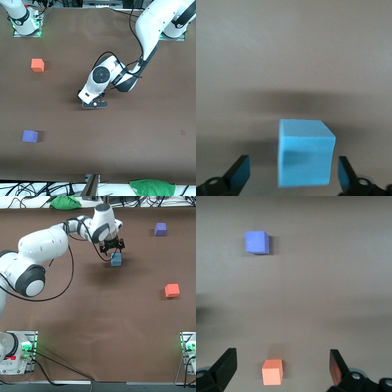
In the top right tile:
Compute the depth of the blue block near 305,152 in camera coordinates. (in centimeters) Approximately 15.5cm.
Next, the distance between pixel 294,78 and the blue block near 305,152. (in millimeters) Around 96mm, point to point.
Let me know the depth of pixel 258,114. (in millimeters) Maybe 214mm.
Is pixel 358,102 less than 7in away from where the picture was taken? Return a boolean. false
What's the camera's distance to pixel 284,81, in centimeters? The camera is 20.8cm from pixel 284,81.
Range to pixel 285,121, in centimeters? Maybe 20.0cm.
